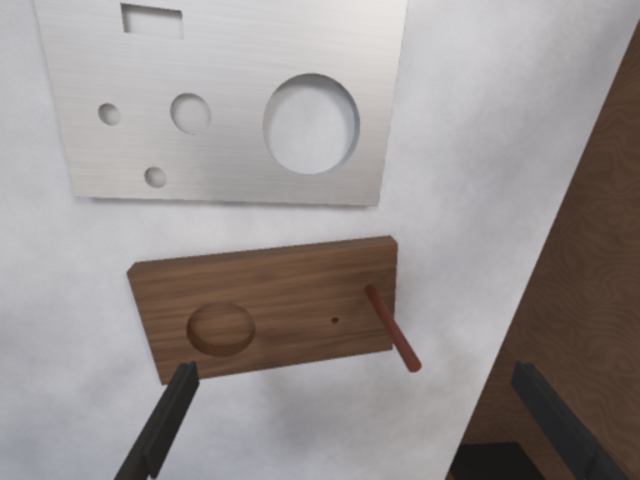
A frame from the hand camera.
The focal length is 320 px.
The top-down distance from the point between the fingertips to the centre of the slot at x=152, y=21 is 13.7 cm.
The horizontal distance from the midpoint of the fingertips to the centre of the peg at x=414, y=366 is 4.0 cm.
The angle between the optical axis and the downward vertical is 24°.
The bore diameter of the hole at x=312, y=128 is 5.0 cm.
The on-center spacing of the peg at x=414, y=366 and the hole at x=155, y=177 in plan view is 13.6 cm.
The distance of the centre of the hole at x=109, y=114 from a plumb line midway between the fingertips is 12.5 cm.
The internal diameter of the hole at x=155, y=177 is 1.1 cm.
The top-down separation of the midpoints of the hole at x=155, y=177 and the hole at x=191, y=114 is 3.6 cm.
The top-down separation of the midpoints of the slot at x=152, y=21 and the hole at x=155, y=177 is 6.7 cm.
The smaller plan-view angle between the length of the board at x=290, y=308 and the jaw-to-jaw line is 2°.
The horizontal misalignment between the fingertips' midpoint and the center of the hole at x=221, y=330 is 7.2 cm.
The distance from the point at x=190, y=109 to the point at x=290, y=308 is 12.2 cm.
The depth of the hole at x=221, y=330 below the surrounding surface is 1.1 cm.
